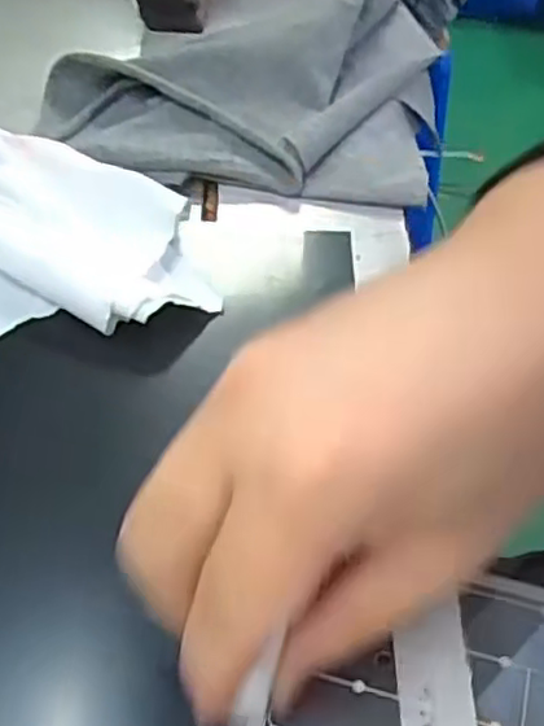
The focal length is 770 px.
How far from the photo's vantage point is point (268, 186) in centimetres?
35.1

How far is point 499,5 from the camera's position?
2542mm

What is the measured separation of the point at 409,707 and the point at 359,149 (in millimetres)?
250

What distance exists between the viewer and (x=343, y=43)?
0.40 metres

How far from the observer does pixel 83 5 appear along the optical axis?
45.4 centimetres

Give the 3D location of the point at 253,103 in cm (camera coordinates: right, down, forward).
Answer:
(-0.9, -11.5, 37.4)

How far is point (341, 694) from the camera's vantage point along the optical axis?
0.20 metres

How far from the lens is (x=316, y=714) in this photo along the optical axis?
19.8cm

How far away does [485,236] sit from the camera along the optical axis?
204 millimetres

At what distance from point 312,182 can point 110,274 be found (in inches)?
4.16

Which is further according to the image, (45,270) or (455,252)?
(45,270)

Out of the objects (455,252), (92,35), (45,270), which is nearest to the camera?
(455,252)

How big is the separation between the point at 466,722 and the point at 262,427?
0.371 feet

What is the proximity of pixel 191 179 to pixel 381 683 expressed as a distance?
0.23m

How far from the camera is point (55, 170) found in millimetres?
315

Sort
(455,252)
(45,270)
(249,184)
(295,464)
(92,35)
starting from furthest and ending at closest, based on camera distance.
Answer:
(92,35)
(249,184)
(45,270)
(455,252)
(295,464)

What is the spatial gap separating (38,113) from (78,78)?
0.03 meters

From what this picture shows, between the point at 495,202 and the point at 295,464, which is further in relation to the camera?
the point at 495,202

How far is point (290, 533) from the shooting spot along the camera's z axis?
14.2 centimetres

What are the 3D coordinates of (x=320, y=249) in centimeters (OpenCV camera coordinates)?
(1.9, -4.4, 32.6)

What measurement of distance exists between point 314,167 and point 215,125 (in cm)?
4.9

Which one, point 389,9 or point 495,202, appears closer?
point 495,202

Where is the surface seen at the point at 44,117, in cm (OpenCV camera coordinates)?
(-10.8, -11.3, 38.1)
